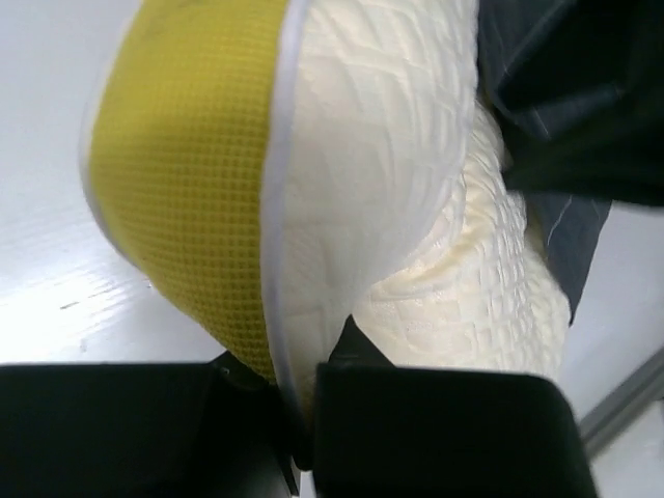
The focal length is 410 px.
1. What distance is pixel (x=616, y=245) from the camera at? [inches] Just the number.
18.3
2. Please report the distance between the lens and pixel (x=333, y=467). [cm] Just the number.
2.8
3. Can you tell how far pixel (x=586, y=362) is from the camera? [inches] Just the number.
16.9
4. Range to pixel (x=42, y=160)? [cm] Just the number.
22.8
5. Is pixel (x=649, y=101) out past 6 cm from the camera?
Yes.
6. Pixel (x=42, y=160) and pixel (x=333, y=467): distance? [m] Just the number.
0.269
